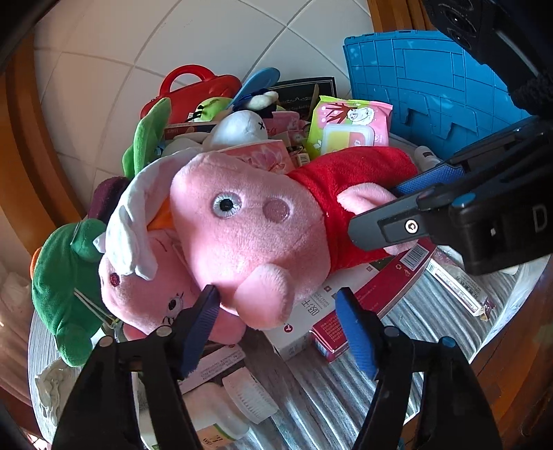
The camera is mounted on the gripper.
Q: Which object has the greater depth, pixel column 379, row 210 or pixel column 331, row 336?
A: pixel column 331, row 336
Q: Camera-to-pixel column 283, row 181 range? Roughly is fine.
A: 5 inches
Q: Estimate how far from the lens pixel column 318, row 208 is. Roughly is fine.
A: 5 inches
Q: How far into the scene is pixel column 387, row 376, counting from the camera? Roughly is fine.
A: 2 inches
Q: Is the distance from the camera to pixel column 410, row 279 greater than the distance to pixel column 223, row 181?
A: yes
